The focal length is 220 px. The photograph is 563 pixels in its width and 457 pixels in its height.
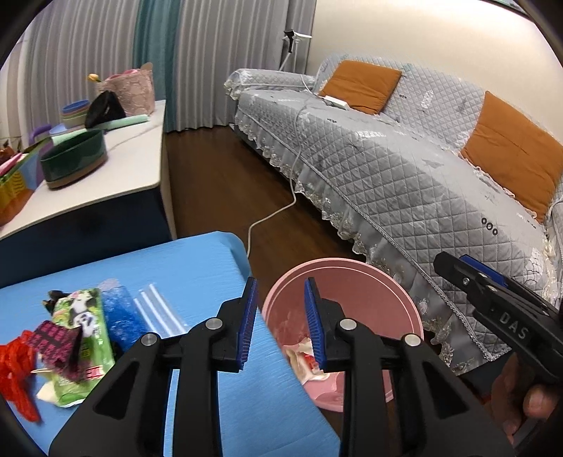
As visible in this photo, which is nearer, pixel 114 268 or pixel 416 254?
pixel 114 268

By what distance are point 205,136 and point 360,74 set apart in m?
1.321

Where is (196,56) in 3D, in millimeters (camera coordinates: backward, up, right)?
(-1331, 1517, -750)

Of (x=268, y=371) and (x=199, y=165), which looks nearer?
(x=268, y=371)

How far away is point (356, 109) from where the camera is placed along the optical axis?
3.485 feet

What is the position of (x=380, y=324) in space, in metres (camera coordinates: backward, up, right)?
(-0.347, -0.178, 0.184)

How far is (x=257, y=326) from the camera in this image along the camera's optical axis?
0.718ft

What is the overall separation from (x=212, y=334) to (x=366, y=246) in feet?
2.103

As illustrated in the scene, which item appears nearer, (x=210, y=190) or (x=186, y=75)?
(x=210, y=190)

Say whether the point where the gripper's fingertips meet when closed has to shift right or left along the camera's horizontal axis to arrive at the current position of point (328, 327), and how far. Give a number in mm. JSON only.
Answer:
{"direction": "right", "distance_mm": 19}

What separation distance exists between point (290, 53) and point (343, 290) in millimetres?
2105

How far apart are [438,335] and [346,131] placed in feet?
2.152

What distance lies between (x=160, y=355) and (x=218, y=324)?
0.088ft

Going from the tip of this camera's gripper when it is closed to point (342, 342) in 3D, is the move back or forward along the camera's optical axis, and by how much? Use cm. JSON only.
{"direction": "back", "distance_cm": 6.0}

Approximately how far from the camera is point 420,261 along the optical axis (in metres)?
0.465

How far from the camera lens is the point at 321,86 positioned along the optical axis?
1.446m

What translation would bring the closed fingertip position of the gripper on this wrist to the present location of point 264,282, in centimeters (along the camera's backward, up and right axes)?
(-50.8, -12.5, -5.2)

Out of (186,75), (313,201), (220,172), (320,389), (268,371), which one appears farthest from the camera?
(186,75)

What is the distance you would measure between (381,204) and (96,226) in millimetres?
625

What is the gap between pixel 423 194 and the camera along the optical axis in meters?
0.427

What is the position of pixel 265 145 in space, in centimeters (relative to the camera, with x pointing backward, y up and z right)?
(-109.8, 45.0, -8.7)

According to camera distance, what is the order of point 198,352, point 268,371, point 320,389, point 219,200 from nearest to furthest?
point 198,352
point 268,371
point 320,389
point 219,200

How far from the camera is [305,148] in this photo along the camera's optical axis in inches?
31.37

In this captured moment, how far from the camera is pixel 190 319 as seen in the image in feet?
0.694

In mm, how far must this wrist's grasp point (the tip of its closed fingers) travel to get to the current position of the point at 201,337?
69

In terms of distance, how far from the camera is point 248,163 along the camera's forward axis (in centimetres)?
128.6

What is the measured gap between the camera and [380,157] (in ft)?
1.692
